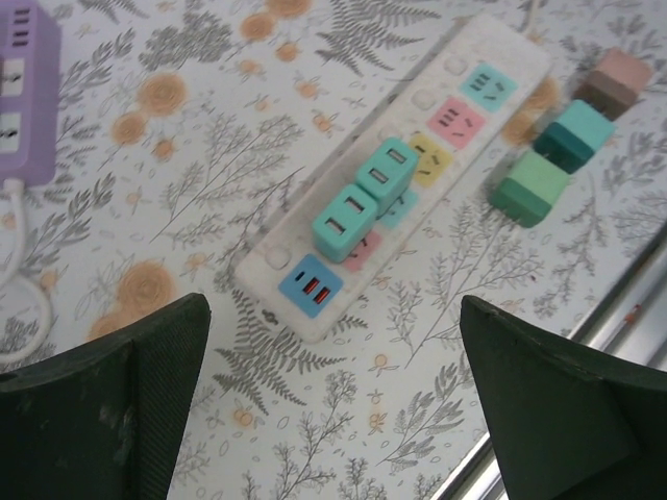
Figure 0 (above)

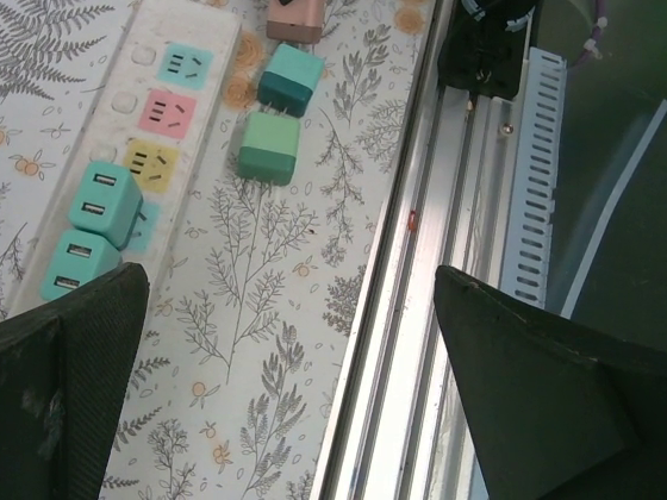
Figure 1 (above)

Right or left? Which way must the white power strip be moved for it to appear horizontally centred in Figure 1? right
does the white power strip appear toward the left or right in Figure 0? right
